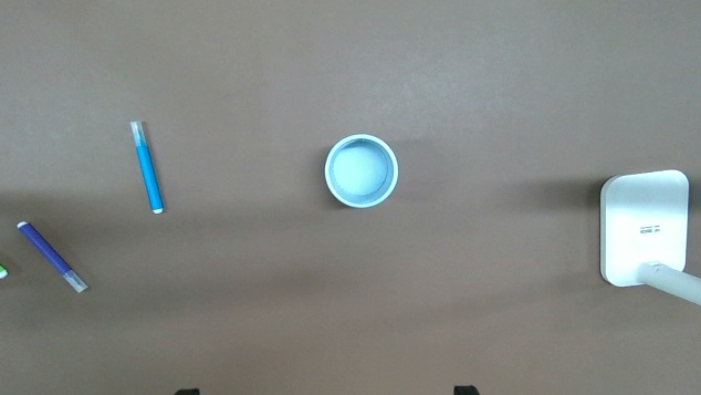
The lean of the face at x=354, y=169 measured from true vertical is 81°.
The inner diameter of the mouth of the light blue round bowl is 3 inches.
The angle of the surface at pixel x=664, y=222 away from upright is 87°.
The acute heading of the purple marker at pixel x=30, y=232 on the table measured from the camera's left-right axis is 54°.
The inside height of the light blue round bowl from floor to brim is 3 inches.
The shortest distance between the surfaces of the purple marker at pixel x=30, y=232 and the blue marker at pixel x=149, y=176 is 7 inches.
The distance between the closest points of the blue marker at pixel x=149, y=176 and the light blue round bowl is 10 inches.
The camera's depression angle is 82°.
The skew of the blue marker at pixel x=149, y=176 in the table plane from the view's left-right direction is 80°.
